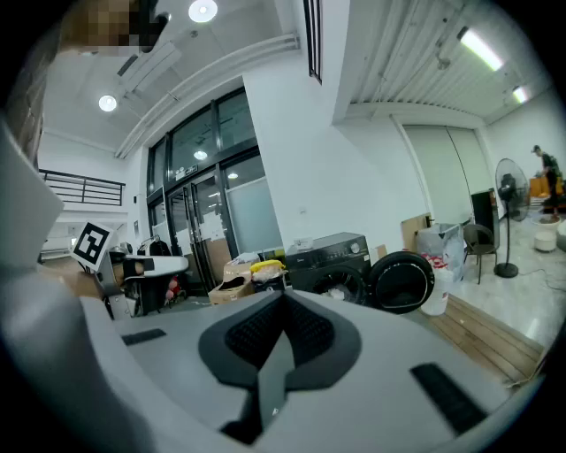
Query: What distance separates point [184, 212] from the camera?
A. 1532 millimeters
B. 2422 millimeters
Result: B.
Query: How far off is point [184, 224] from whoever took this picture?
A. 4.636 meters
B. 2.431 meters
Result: B.
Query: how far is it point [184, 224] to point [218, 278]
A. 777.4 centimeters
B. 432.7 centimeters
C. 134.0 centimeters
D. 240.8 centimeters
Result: C.
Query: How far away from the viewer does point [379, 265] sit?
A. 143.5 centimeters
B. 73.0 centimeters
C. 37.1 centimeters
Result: B.
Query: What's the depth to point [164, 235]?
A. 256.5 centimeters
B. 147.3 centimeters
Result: A.
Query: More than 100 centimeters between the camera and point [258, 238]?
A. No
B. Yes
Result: B.
